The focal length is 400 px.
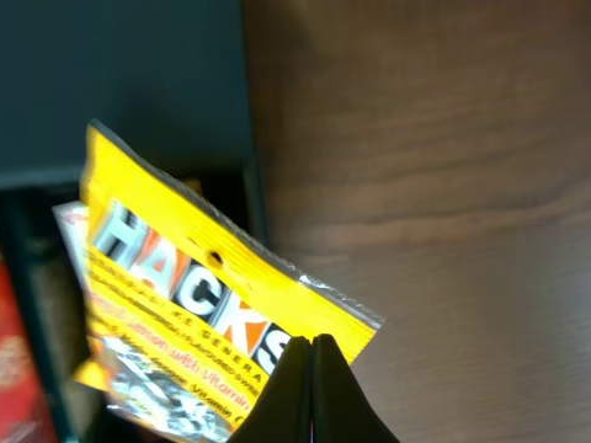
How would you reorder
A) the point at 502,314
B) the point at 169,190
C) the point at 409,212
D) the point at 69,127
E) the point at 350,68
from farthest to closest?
the point at 502,314 → the point at 409,212 → the point at 350,68 → the point at 69,127 → the point at 169,190

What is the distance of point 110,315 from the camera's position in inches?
6.34

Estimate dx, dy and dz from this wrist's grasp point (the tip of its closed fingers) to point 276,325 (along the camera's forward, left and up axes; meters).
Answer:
(0.038, 0.008, 0.000)

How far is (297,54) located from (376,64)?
0.148 ft

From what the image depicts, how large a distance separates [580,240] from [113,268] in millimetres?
278

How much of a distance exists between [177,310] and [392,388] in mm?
186

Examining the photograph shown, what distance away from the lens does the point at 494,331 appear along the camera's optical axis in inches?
10.62

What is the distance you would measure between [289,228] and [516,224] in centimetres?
14.6

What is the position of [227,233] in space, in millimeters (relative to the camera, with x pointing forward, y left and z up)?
(126, 21, -4)

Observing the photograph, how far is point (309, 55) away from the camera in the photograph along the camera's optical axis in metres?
0.222

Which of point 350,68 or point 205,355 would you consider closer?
point 205,355

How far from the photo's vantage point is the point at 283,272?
4.83 inches

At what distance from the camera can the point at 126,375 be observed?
0.182m

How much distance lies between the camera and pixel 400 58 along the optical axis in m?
0.225

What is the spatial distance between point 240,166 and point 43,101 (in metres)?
0.081

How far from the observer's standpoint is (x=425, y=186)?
0.243 metres

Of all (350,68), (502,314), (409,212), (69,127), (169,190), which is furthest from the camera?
(502,314)

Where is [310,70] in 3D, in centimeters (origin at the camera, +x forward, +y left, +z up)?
(22.4, -0.9, 8.5)

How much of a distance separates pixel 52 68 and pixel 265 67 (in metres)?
0.105

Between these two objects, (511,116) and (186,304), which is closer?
(186,304)

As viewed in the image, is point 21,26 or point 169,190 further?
point 21,26

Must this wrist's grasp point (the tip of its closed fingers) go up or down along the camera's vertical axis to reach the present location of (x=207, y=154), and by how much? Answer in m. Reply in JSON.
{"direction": "up", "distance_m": 0.060}

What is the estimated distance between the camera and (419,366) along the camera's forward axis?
0.893 feet

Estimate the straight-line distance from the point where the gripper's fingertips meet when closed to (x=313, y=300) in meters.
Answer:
0.028

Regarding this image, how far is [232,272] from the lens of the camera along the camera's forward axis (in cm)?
13.2

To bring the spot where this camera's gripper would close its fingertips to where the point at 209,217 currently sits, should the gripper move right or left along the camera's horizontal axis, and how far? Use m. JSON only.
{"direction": "left", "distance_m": 0.029}

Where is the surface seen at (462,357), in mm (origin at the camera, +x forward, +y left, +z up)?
(273, -115, -94)
